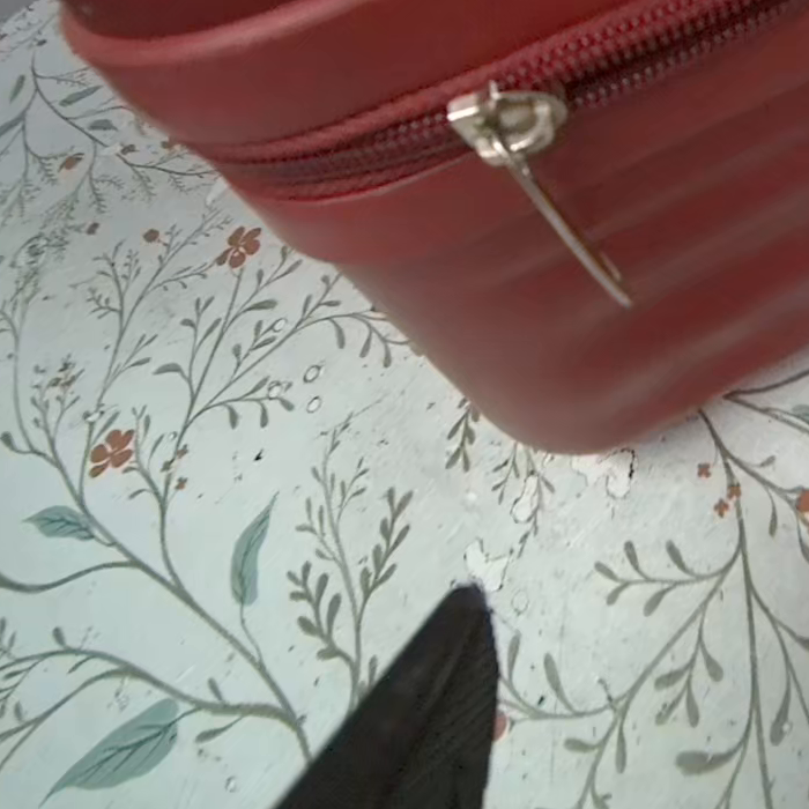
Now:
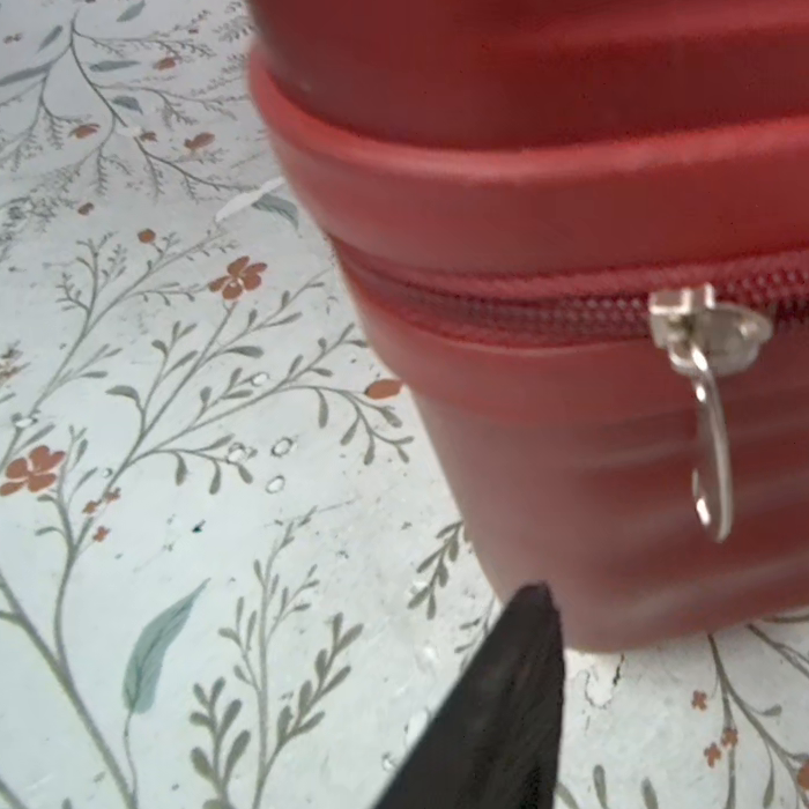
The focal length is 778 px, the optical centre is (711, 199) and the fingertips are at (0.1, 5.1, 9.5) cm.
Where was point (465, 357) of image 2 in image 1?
[335, 213]
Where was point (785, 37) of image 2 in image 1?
out of view
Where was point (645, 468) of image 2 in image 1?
[553, 268]
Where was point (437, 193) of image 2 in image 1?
[225, 67]
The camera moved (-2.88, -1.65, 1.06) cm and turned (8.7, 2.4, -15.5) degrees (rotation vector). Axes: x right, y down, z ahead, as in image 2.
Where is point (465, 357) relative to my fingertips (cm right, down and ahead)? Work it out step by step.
Match in image 1: (335, 213)
Lens distortion: small
Corrected for the turn = (335, 213) rotated by (-8.7, -2.4, 15.5) degrees = (287, 224)
Parallax in x = 287 - 465 = -178 px
Pixels from centre = 287 - 711 = -424 px
Depth = (focal length * move right - pixels from centre * move ahead) / parallax = (778 * (-2.88) - (-424) * 1.06) / (-178) = (-2240.64 - (-449.44)) / (-178) = -1791.2 / (-178) = 10.1 cm
Right of the camera: about -3.2 cm
Down from the camera: about 1.9 cm
From the fingertips = (right, down, depth) - fingertips = (-3.2, 1.9, 10.1) - (0.1, 5.1, 9.5) = (-3.3, -3.2, 0.6) cm
Between the fingers? no
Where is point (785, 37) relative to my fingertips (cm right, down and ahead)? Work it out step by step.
Match in image 1: out of view, so can't triangulate
Estimated depth: about 7.8 cm
Right of the camera = (x - centre x) * depth / focal length = (785 - 711) * 7.8 / 778 = 0.7 cm
Down from the camera = (y - centre y) * depth / focal length = (37 - 199) * 7.8 / 778 = -1.6 cm
From the fingertips = (right, down, depth) - fingertips = (0.7, -1.6, 7.8) - (0.1, 5.1, 9.5) = (0.6, -6.7, -1.7) cm
Between the fingers? no
